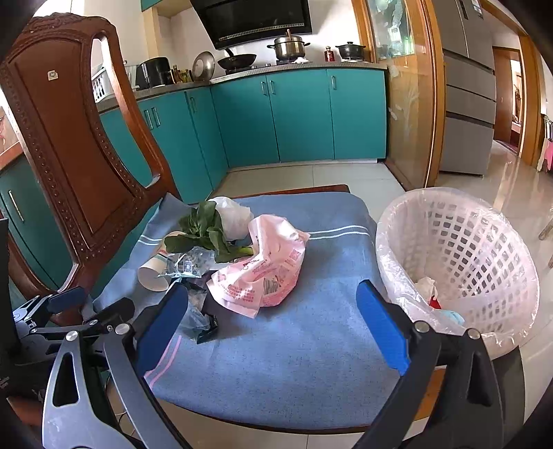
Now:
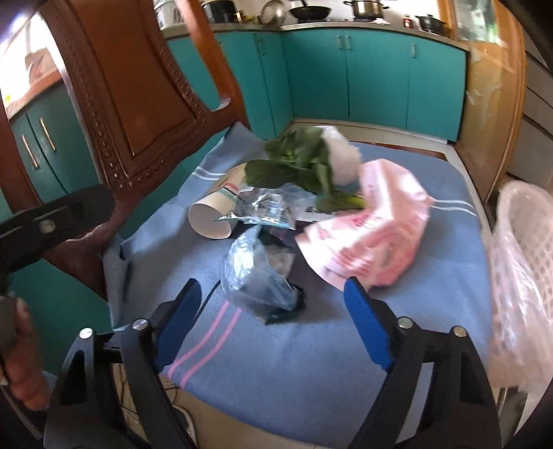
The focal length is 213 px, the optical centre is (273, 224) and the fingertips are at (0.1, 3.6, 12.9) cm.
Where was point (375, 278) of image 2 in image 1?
[261, 302]
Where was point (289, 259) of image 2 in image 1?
[202, 297]
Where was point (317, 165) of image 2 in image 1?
[210, 233]
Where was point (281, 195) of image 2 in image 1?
[191, 256]
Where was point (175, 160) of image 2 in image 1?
[123, 234]
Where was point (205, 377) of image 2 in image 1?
[164, 382]
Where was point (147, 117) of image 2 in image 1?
[98, 202]
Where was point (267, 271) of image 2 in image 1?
[188, 306]
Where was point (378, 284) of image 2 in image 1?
[266, 305]
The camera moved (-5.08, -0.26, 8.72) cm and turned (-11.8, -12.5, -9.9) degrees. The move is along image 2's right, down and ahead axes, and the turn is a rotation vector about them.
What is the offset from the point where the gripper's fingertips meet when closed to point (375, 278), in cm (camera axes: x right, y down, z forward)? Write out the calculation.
Match in image 1: (261, 302)
Lens distortion: too large to triangulate
Estimated depth ~ 14.2 cm
Right of the camera ~ 7.6 cm
Down from the camera ~ 4.0 cm
Offset = (right, down, depth) - fingertips = (7.6, 4.0, 14.2) - (0.1, 3.6, 12.9) = (7.5, 0.4, 1.3) cm
Is that point where the fingertips would close? no
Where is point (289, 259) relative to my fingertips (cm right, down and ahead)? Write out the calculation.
Match in image 1: (202, 297)
Lens distortion: too large to triangulate
Estimated depth ~ 16.2 cm
Right of the camera = (x - centre x) * depth / focal length = (289 - 273) * 16.2 / 213 = 1.2 cm
Down from the camera = (y - centre y) * depth / focal length = (259 - 224) * 16.2 / 213 = 2.7 cm
Offset = (right, down, depth) - fingertips = (1.2, 2.7, 16.2) - (0.1, 3.6, 12.9) = (1.1, -0.9, 3.3) cm
Is that point where the fingertips would close? no
